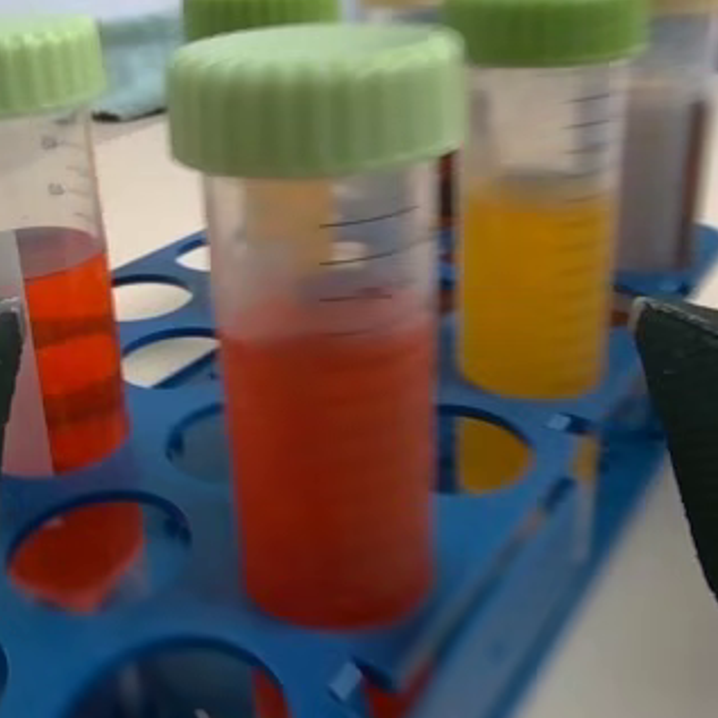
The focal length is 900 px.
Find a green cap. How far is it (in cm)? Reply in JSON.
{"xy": [325, 100], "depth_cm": 10.0}
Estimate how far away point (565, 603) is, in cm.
17.7
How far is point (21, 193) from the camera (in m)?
0.149
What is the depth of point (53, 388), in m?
0.159
